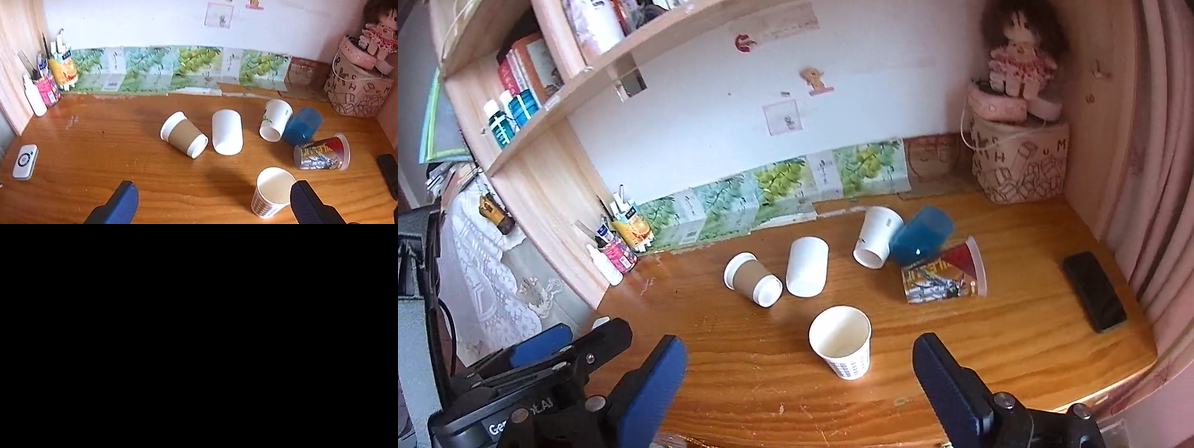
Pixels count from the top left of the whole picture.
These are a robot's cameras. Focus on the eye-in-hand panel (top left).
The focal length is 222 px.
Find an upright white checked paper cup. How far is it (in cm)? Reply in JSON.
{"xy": [271, 192], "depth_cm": 36.5}
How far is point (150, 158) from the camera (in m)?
0.461
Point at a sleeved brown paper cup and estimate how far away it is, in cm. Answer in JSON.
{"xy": [184, 134], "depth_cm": 44.3}
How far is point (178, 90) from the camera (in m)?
0.629
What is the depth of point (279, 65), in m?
0.669
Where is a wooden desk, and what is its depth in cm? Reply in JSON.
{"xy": [175, 207], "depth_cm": 38.7}
